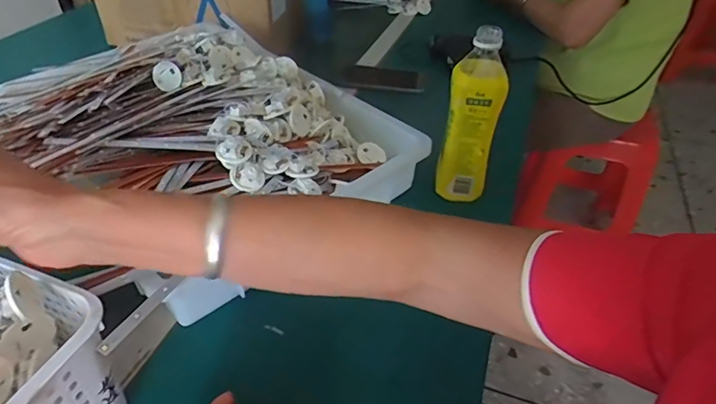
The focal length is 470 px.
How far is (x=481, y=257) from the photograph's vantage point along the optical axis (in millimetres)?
316

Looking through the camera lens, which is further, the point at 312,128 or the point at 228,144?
the point at 312,128

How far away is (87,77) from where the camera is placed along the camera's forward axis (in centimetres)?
60.2

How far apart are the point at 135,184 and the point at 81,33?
1.340 metres

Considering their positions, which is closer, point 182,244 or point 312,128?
point 182,244

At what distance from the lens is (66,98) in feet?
1.856

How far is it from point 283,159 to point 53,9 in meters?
2.305

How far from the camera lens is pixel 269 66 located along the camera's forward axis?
0.687 metres

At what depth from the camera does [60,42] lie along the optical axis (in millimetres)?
1546

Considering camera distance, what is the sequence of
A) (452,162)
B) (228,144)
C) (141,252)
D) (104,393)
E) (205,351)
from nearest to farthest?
(141,252) < (104,393) < (205,351) < (228,144) < (452,162)

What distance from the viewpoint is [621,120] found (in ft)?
3.994

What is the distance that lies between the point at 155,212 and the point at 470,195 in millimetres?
426

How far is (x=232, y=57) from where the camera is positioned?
702 millimetres

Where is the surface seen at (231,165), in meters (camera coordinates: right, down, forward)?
(-0.141, -0.041, 0.528)

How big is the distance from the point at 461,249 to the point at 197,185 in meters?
0.319

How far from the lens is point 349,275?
0.333 meters

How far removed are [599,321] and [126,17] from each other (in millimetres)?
999

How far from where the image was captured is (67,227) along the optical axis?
268mm

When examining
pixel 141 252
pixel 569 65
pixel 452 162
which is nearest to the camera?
pixel 141 252

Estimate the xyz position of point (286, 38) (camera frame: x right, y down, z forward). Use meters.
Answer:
(-0.156, -0.357, 1.038)

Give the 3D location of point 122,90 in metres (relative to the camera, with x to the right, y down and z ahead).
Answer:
(-0.295, -0.139, 0.591)

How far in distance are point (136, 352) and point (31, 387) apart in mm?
165
